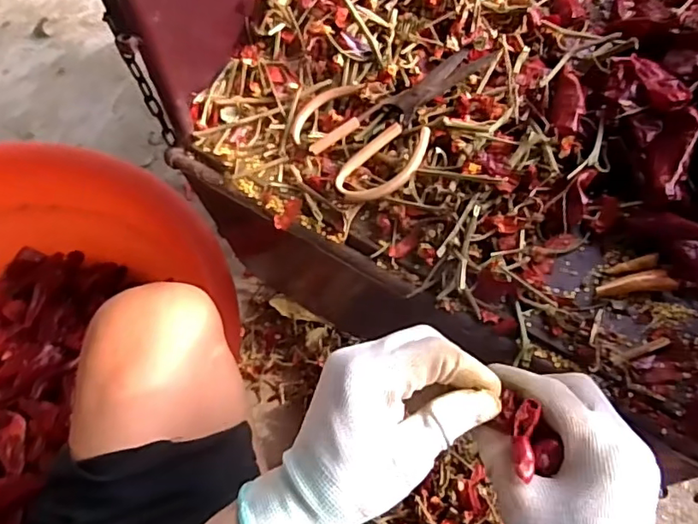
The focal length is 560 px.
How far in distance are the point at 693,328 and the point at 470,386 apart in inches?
9.26

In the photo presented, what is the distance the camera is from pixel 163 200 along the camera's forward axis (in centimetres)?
74.2

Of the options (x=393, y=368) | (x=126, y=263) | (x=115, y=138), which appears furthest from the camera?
(x=115, y=138)

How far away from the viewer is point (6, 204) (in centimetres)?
82.9

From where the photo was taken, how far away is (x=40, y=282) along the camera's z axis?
2.666 feet

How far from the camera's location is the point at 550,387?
0.974 feet

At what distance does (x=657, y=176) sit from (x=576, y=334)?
0.138 meters

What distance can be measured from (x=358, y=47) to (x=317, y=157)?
11.9 centimetres

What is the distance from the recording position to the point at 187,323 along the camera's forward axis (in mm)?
433

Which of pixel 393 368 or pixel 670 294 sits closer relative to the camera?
pixel 393 368

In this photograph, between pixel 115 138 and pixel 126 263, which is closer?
pixel 126 263

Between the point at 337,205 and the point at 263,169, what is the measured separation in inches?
3.20

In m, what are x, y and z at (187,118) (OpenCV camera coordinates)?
(-0.144, -0.129, 0.514)

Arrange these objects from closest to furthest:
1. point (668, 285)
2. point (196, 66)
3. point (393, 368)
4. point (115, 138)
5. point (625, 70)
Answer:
1. point (393, 368)
2. point (668, 285)
3. point (625, 70)
4. point (196, 66)
5. point (115, 138)

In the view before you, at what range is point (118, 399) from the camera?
0.403 metres

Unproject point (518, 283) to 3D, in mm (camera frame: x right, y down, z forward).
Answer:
(132, 17, 424)

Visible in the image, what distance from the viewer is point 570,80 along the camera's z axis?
0.484m

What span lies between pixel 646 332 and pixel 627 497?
173mm

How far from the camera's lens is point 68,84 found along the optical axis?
1189mm

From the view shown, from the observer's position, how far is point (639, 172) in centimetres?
44.2

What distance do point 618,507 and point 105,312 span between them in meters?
0.358

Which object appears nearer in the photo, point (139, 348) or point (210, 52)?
point (139, 348)

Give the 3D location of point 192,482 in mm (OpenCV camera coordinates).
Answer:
(-112, 159, 413)
